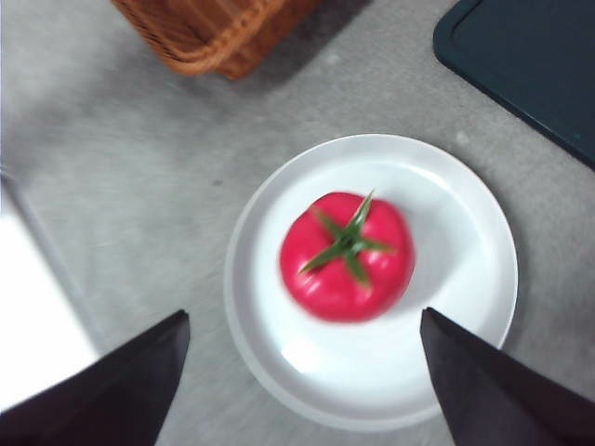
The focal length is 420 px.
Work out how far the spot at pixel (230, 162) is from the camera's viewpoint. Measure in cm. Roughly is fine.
34 centimeters.
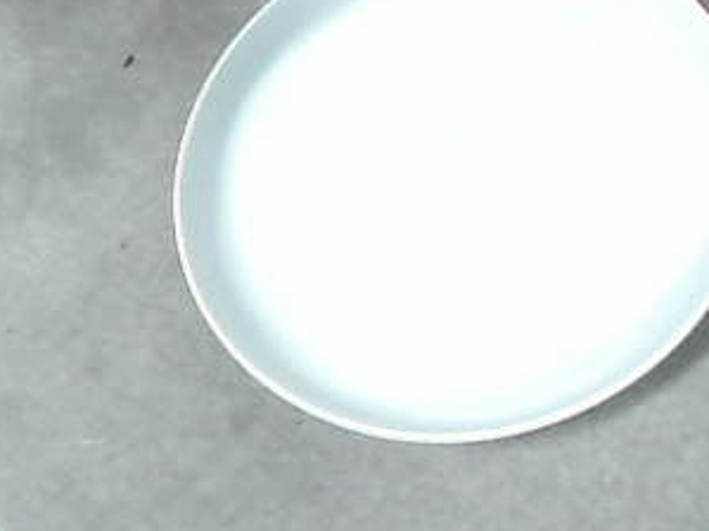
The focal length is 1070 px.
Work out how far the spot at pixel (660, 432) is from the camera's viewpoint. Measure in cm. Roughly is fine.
31 centimeters.
